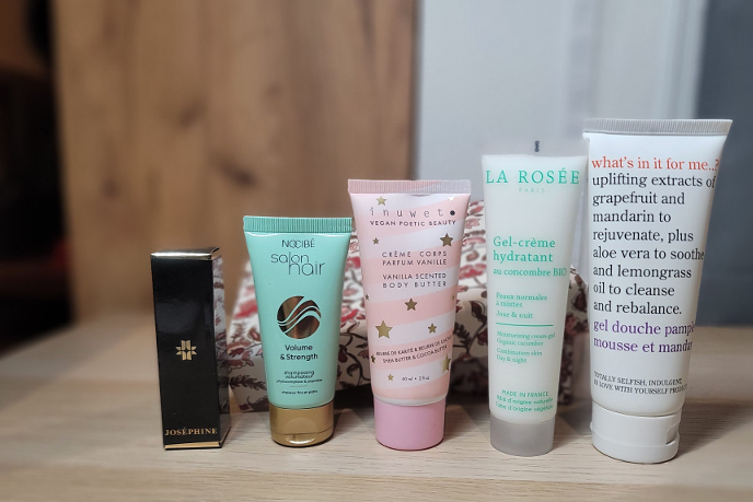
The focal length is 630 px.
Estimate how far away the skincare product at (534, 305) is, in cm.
29.8
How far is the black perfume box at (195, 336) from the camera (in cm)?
30.3
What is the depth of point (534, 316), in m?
0.282
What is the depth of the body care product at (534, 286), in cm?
29.8
